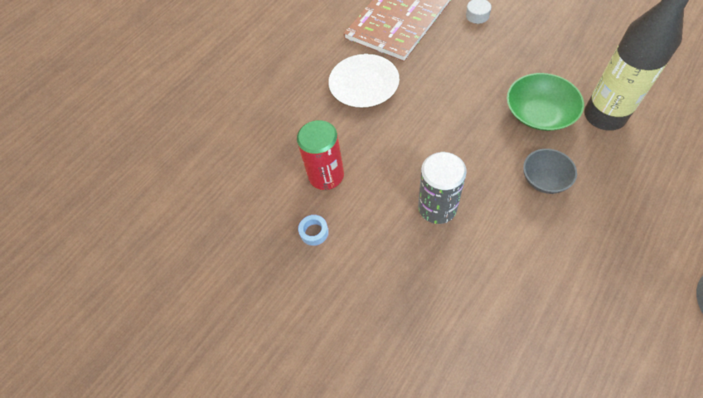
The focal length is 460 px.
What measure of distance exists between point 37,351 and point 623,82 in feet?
3.36

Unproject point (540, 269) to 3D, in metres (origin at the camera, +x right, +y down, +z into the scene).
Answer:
(0.296, 0.110, 0.729)

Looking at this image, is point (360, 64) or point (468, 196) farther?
point (360, 64)

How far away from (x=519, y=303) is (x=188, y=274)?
0.53m

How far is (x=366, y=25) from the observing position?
1.01 metres

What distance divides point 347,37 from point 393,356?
674mm

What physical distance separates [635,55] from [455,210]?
0.36m

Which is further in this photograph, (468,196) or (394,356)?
(468,196)

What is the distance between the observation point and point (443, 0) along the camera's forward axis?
103.1 cm

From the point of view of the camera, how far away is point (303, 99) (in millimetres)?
940

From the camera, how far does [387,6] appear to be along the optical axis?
1.04 metres

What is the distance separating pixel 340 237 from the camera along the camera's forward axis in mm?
783

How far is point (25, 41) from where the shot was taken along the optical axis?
1099 mm

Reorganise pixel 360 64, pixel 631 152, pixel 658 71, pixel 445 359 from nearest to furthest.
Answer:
pixel 445 359 → pixel 658 71 → pixel 631 152 → pixel 360 64

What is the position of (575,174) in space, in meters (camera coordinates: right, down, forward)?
(0.371, -0.040, 0.769)

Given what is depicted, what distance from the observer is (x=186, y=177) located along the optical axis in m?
0.87

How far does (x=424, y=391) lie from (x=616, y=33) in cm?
81.7

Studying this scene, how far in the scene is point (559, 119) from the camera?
33.85 inches

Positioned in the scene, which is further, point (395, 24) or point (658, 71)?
point (395, 24)

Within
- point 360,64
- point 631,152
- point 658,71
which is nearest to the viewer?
point 658,71

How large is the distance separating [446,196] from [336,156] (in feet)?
0.63

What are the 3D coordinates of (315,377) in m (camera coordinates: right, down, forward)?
(-0.052, 0.260, 0.676)

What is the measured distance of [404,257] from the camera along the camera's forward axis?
2.482 feet
